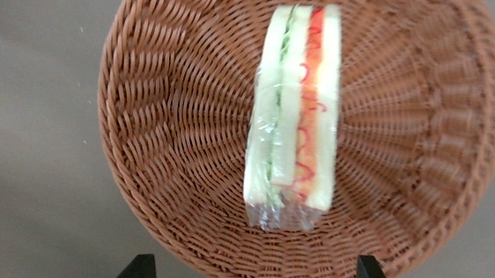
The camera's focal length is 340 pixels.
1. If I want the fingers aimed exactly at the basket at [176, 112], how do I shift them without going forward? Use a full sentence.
Depth aside, aligning with the basket needs a move of 7.9 cm left and 6.4 cm up.
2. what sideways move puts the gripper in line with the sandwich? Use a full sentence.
The arm's lateral step to align the jaws with the sandwich is 1.8 cm right.
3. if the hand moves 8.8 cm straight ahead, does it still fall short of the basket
Yes
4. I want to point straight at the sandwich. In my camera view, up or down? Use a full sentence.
Judging by the wrist camera, the tool tip reaches alignment with the sandwich by moving up.
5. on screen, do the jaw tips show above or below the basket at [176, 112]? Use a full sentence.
In the image, the jaw tips are below the basket at [176, 112].
